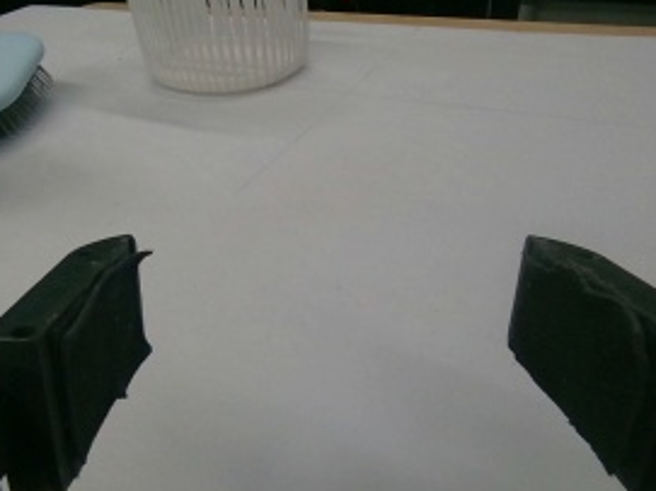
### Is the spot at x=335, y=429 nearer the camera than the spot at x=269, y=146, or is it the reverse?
the spot at x=335, y=429

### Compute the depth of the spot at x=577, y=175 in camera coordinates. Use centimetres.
about 25.9 cm

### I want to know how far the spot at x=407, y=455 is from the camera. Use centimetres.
about 14.8 cm

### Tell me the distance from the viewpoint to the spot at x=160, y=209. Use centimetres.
about 25.3 cm

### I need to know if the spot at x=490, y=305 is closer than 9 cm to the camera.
no

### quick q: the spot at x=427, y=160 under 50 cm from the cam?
yes

